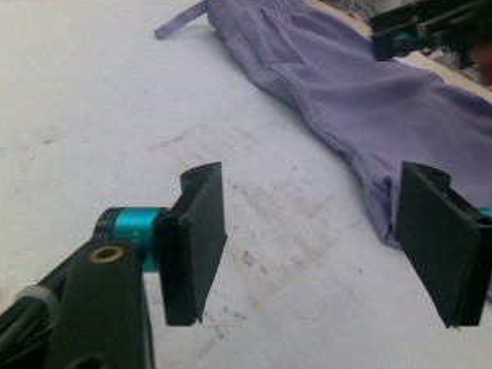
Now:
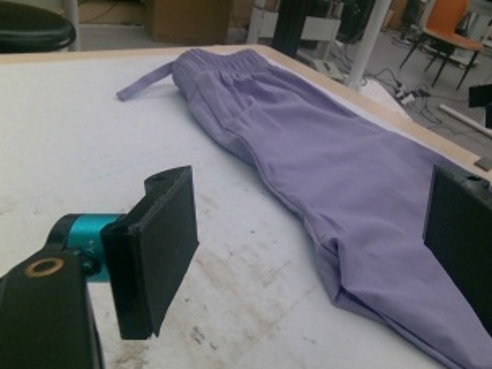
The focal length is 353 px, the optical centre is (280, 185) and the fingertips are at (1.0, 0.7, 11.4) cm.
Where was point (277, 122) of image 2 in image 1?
[321, 64]
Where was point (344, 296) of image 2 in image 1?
[390, 231]
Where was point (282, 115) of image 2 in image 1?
[324, 57]
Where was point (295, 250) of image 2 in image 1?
[338, 186]
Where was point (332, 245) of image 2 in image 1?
[385, 183]
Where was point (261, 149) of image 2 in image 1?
[304, 90]
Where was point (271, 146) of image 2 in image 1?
[314, 88]
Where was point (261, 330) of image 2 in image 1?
[309, 258]
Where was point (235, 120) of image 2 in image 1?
[278, 59]
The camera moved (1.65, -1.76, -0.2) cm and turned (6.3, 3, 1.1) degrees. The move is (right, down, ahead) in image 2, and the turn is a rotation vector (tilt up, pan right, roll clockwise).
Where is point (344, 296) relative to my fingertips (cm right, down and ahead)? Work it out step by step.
Same point in image 1: (390, 231)
Lens distortion: small
Corrected for the turn = (390, 231) rotated by (-6.3, -3, -1.1) degrees = (373, 268)
Parallax in x = 373 - 344 = 29 px
Pixels from centre = 373 - 280 = 93 px
Depth = (focal length * move right - pixels from centre * move ahead) / parallax = (353 * 1.65 - 93 * (-0.2)) / 29 = (582.45 - (-18.6)) / 29 = 601.05 / 29 = 20.7 cm
Right of the camera = (x - centre x) * depth / focal length = (344 - 280) * 20.7 / 353 = 3.8 cm
Down from the camera = (y - centre y) * depth / focal length = (296 - 185) * 20.7 / 353 = 6.5 cm
From the fingertips = (right, down, depth) - fingertips = (3.8, 6.5, 20.7) - (1.0, 0.7, 11.4) = (2.8, 5.8, 9.3) cm
Between the fingers? no
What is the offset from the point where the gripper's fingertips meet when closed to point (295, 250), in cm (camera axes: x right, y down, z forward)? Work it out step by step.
Same point in image 1: (338, 186)
Lens distortion: small
Corrected for the turn = (338, 186) rotated by (-6.3, -3, -1.1) degrees = (320, 224)
Parallax in y = 224 - 250 = -26 px
Pixels from centre = 224 - 185 = 39 px
Depth = (focal length * move down - pixels from centre * move ahead) / parallax = (353 * (-1.76) - 39 * (-0.2)) / (-26) = (-621.28 - (-7.8)) / (-26) = -613.48 / (-26) = 23.6 cm
Right of the camera = (x - centre x) * depth / focal length = (295 - 280) * 23.6 / 353 = 1.0 cm
Down from the camera = (y - centre y) * depth / focal length = (250 - 185) * 23.6 / 353 = 4.3 cm
From the fingertips = (right, down, depth) - fingertips = (1.0, 4.3, 23.6) - (1.0, 0.7, 11.4) = (0.0, 3.6, 12.2) cm
Between the fingers? no
